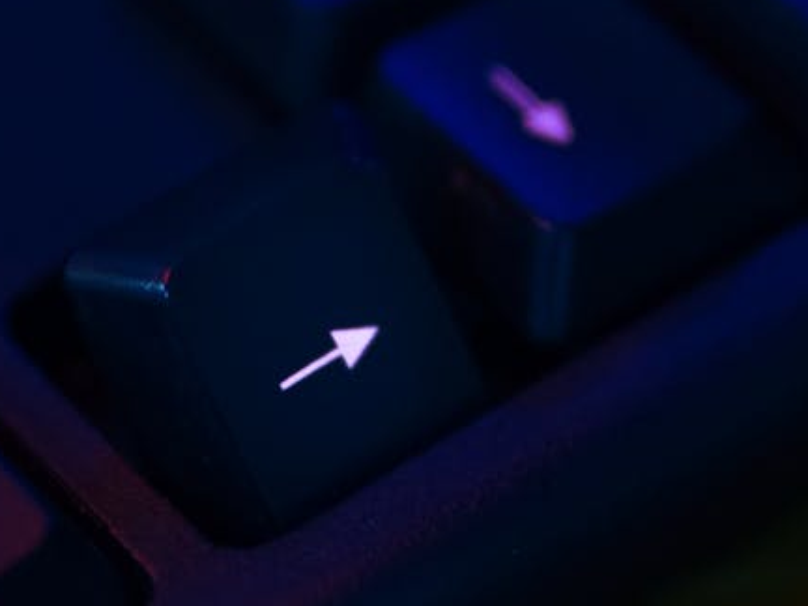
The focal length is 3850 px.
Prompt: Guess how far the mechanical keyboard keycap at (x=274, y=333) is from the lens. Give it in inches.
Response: 7 in, roughly.

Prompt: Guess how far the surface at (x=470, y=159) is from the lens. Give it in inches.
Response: 8 in, roughly.

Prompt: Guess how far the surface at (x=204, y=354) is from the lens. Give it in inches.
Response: 7 in, roughly.

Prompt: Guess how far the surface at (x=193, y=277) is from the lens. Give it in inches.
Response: 7 in, roughly.

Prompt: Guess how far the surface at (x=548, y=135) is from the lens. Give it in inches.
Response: 8 in, roughly.

